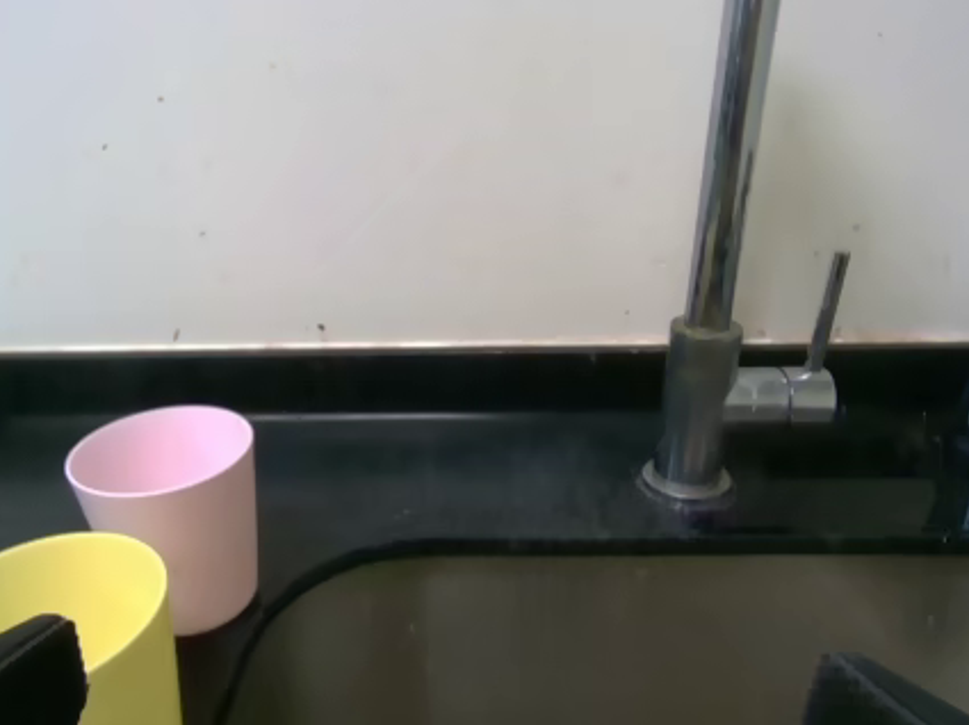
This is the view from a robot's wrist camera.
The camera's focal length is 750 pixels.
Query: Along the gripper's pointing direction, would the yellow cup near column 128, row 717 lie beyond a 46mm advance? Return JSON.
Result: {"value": true}
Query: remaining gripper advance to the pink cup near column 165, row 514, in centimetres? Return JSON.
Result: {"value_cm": 16.7}
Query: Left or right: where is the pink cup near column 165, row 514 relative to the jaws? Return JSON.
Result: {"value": "left"}
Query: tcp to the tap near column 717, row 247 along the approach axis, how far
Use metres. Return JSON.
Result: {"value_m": 0.313}
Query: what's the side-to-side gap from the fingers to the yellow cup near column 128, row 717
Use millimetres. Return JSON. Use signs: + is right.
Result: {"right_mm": -98}
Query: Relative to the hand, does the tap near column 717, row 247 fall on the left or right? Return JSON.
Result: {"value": "right"}
